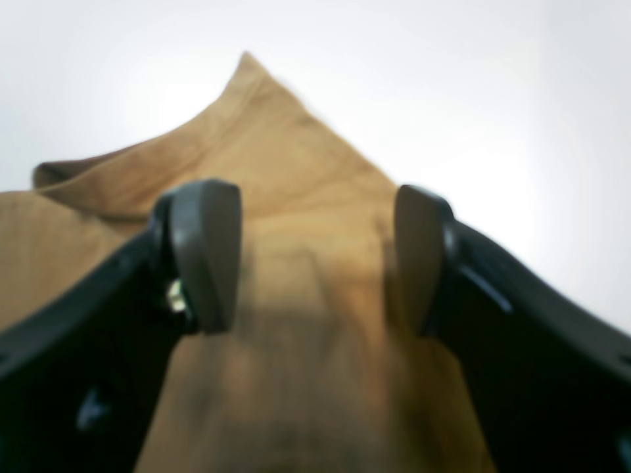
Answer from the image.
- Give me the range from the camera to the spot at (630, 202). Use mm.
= 142
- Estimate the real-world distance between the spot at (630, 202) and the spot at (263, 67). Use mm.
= 180
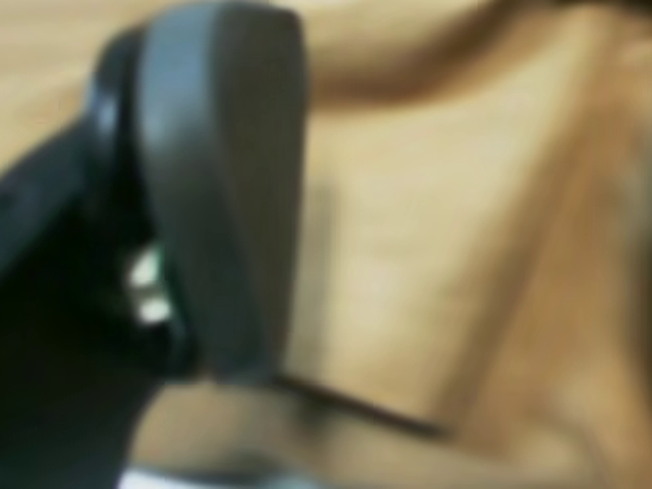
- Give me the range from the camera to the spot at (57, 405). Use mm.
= 83
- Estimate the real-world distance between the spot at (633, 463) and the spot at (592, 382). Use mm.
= 12
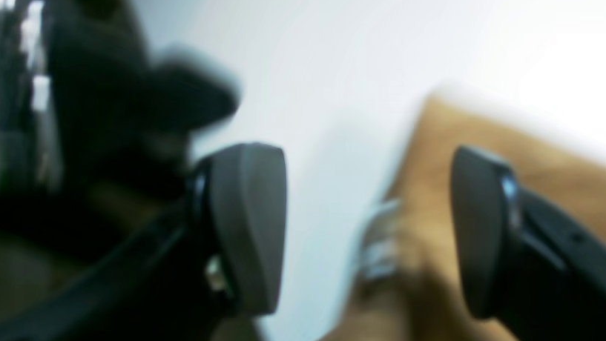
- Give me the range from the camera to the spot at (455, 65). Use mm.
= 214
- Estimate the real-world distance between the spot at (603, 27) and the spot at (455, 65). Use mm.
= 71
